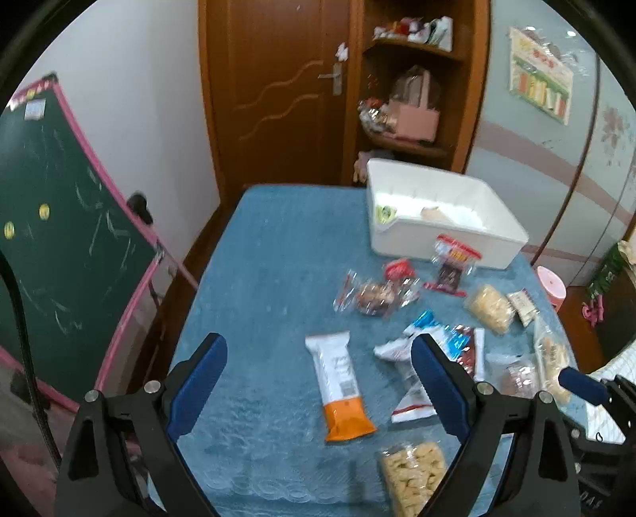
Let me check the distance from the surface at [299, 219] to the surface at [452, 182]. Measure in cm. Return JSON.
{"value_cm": 38.6}

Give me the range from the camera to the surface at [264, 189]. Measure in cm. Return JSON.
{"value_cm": 56.6}

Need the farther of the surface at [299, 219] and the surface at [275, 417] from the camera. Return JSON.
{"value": "surface at [299, 219]"}

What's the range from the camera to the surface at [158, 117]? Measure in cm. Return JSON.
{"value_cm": 78.3}

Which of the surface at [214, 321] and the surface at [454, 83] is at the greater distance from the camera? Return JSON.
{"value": "surface at [454, 83]"}

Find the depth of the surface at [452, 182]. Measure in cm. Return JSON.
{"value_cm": 50.5}

